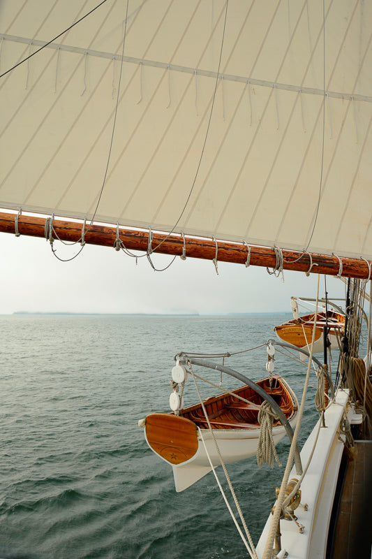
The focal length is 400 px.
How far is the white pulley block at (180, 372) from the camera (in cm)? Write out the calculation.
Opposite edges: (179, 364), (179, 384)
True size: about 21.8 cm
Apparent size = 384 - 364 = 20 px
Distance from the camera = focal length * true size / apparent size = 400 * 21.8 / 20 = 436.0 cm
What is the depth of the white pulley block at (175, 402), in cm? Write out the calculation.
Opposite edges: (175, 391), (175, 411)
True size: about 23.7 cm
Apparent size = 411 - 391 = 20 px
Distance from the camera = focal length * true size / apparent size = 400 * 23.7 / 20 = 474.0 cm
